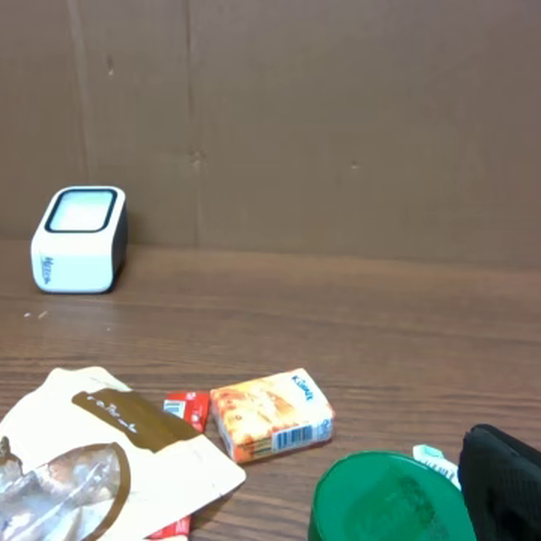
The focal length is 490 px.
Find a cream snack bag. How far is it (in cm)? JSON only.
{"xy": [107, 468], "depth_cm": 27.8}
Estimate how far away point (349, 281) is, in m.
0.556
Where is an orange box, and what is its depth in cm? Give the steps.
Position in the image: (271, 411)
Opposite edges: (217, 429), (327, 401)
Span in pixels = √((327 − 217)² + (429 − 401)²) = 114 px
True span ≈ 7.7 cm
Distance = focal length × true span ÷ span in pixels = 490 × 7.7 ÷ 114 = 33.1 cm
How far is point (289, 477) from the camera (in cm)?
31.1
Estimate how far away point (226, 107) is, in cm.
57.3
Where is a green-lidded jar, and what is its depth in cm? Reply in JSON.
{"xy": [385, 498], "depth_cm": 19.9}
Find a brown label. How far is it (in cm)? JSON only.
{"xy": [151, 427], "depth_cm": 31.8}
